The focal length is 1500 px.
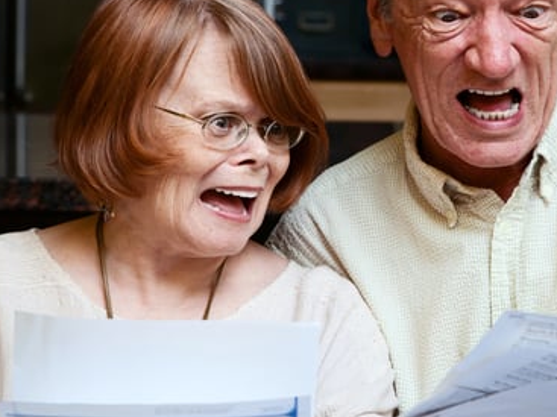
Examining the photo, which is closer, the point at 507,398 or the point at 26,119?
the point at 507,398

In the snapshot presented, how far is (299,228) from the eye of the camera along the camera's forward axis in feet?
5.56

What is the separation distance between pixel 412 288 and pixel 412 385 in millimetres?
107

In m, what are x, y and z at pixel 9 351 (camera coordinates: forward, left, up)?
(1.47, 0.26, -0.14)

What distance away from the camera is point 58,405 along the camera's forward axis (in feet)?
3.42

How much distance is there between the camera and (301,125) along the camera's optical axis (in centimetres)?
150

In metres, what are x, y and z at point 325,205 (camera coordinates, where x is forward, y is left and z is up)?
(1.69, -0.05, 0.00)

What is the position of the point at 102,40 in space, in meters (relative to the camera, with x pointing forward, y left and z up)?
(1.47, 0.17, 0.16)

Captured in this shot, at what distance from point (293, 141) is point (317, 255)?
0.68 feet

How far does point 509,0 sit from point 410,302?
0.34 meters

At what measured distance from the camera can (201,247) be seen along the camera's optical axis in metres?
1.45

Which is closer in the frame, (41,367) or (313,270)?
(41,367)

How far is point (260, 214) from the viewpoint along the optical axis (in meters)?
1.47

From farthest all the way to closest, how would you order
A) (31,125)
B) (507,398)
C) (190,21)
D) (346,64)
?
(346,64) → (31,125) → (190,21) → (507,398)

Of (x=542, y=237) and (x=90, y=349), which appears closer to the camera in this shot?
(x=90, y=349)

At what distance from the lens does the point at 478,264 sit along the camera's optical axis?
63.0 inches

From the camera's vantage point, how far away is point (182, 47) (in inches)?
56.8

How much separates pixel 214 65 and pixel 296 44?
8.91ft

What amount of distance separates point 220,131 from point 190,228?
10 centimetres

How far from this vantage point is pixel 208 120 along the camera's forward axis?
144 cm

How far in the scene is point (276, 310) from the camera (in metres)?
1.52

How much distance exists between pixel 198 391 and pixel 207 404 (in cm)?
14

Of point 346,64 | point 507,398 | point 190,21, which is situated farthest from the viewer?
point 346,64
